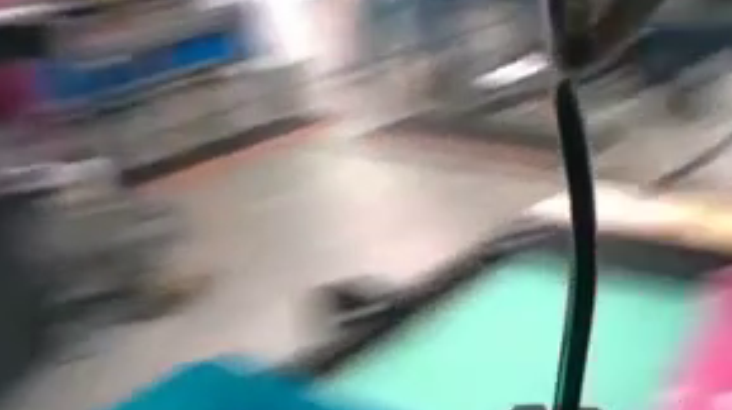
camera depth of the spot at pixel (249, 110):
16.5 feet
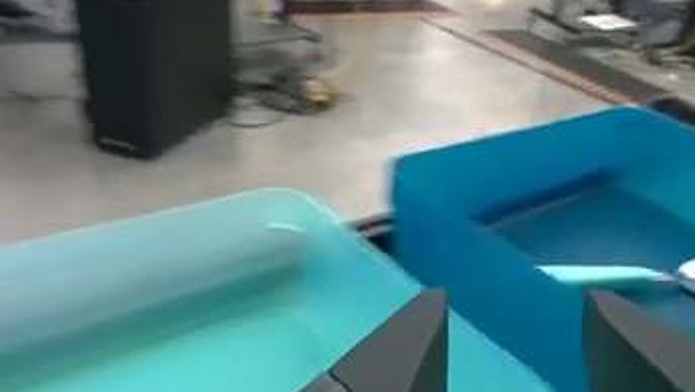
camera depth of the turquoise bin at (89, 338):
1.1 feet
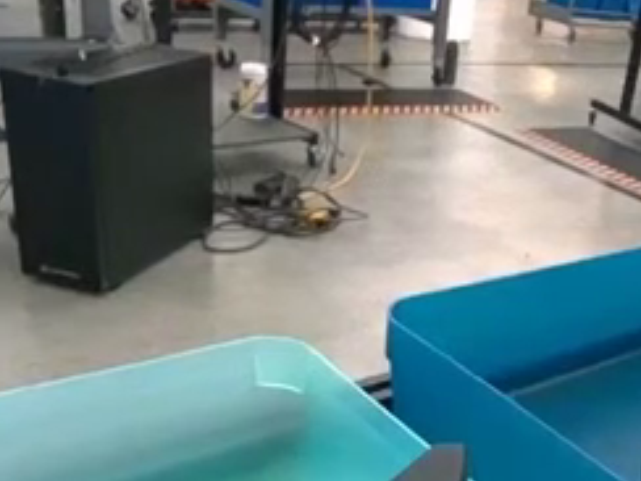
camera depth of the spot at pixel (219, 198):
10.3 feet
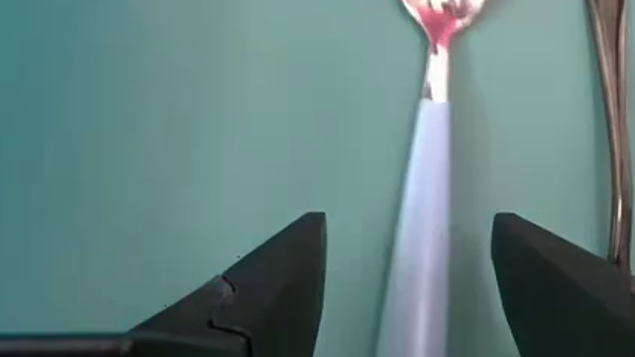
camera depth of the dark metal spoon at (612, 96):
0.4 feet
